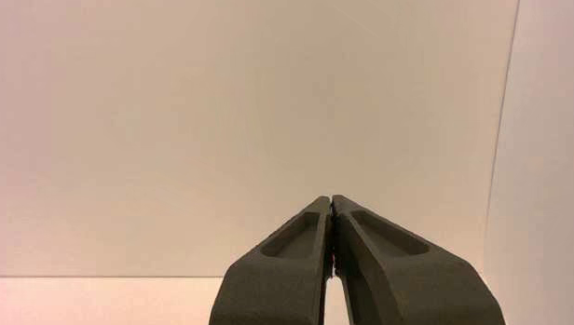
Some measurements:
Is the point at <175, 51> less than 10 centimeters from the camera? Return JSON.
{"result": false}

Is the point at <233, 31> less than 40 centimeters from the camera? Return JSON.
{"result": true}

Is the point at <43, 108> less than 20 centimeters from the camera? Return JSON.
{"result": false}

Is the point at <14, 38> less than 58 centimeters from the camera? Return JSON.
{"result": true}

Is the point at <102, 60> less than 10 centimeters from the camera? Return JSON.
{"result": false}

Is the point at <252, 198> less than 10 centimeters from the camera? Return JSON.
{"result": false}

